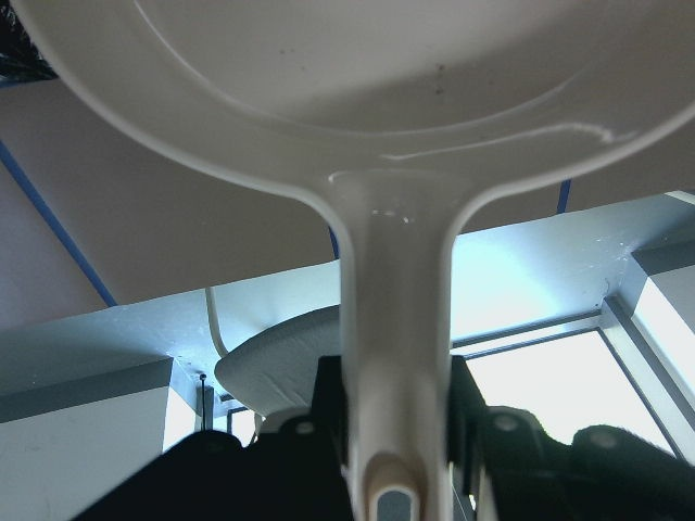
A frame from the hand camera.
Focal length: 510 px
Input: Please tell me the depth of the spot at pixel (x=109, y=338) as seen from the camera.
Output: 164.7cm
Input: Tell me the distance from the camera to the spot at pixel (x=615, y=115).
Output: 15.9cm
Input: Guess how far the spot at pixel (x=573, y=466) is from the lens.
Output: 10.3cm
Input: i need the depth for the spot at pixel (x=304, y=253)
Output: 51.3cm
